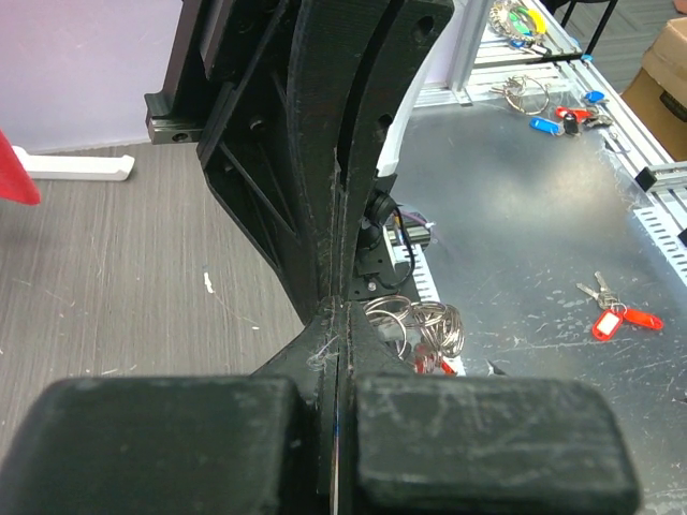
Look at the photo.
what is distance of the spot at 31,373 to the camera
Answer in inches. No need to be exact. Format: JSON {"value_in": 19}
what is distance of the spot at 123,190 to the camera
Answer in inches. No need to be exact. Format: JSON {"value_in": 24}
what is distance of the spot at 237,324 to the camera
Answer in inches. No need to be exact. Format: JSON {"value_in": 20}
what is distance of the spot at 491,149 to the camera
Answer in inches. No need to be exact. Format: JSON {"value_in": 27}
